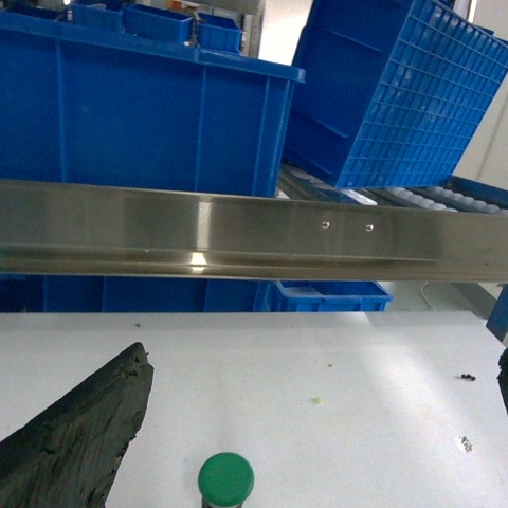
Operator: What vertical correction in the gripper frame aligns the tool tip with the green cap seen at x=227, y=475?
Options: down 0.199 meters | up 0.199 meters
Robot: down 0.199 meters
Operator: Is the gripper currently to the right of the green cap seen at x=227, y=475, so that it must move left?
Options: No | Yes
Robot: Yes
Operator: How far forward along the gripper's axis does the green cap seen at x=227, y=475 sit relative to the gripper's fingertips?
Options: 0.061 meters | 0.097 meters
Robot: 0.097 meters
